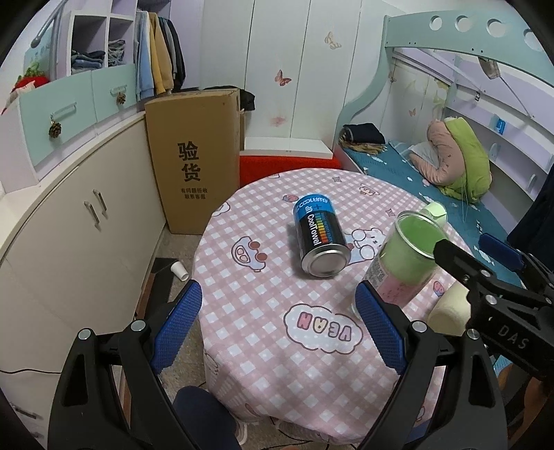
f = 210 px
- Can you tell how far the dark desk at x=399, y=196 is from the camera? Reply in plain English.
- I can't see the dark desk here.
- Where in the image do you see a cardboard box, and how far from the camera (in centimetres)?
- x=194, y=155, 97.0 centimeters
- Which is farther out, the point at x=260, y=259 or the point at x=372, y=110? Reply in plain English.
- Checking the point at x=260, y=259 against the point at x=372, y=110, the farther from the camera turns out to be the point at x=372, y=110.
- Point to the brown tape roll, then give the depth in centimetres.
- I don't see a brown tape roll.
